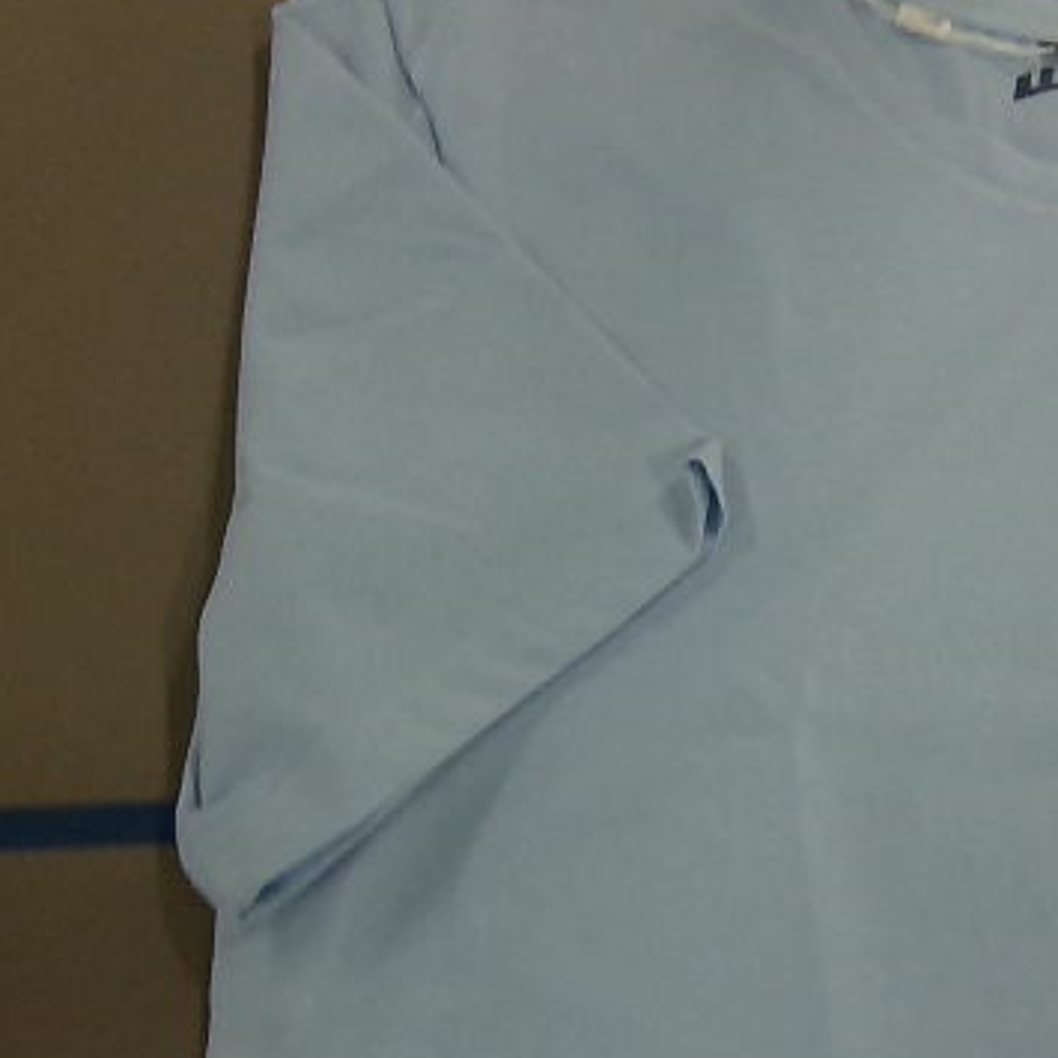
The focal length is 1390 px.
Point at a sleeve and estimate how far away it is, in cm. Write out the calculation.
Pixel: (472, 490)
Edge pixels: (239, 431), (718, 490)
Size in the image = sqrt((718 - 239)^2 + (490 - 431)^2) = 483 px
Real size: about 12.1 cm
Distance from the camera = focal length * real size / size in the image = 1390 * 12.1 / 483 = 34.8 cm
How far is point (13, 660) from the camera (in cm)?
31.1
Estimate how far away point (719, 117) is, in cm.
42.1
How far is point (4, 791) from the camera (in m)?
0.299
